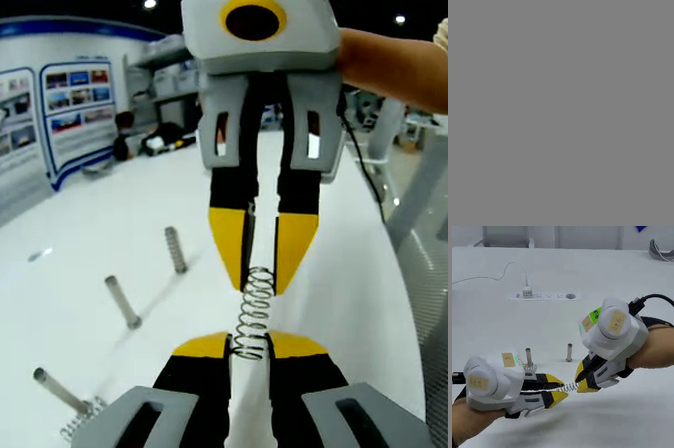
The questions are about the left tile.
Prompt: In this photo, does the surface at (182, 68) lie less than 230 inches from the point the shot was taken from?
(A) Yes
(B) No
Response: A

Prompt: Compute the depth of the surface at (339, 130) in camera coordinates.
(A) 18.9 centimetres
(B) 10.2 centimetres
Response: B

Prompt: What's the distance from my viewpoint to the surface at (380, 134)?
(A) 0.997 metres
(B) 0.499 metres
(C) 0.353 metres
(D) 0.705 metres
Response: A

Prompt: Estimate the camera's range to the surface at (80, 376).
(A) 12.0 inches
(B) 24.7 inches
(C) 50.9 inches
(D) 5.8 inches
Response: D

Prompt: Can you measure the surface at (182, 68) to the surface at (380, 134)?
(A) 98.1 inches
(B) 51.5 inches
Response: A

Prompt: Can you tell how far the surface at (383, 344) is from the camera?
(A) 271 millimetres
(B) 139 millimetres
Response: B

